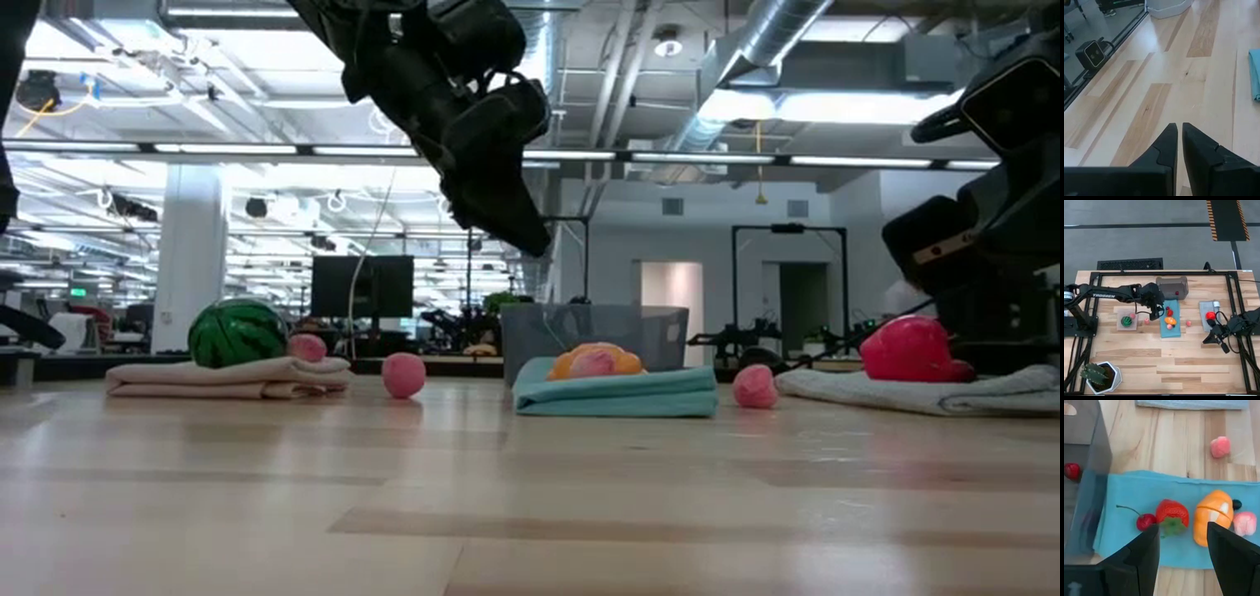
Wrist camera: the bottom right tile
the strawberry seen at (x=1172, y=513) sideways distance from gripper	0.004 m left.
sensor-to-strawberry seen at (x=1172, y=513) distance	0.192 m.
